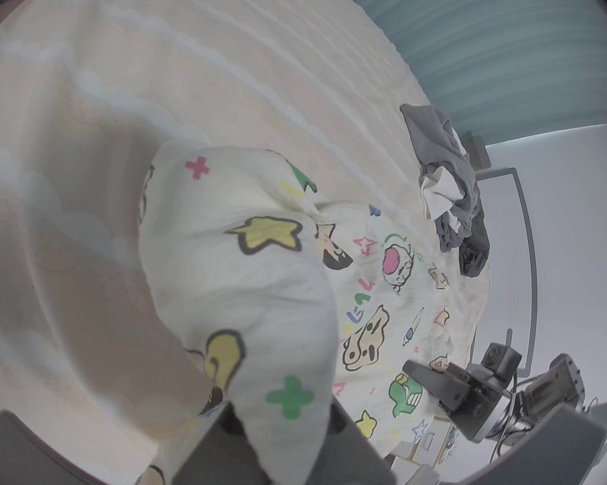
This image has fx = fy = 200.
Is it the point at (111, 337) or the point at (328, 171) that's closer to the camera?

The point at (111, 337).

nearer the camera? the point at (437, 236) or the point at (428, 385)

The point at (428, 385).

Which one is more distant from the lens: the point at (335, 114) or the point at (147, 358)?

The point at (335, 114).

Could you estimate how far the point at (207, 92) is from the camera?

11.2 cm.

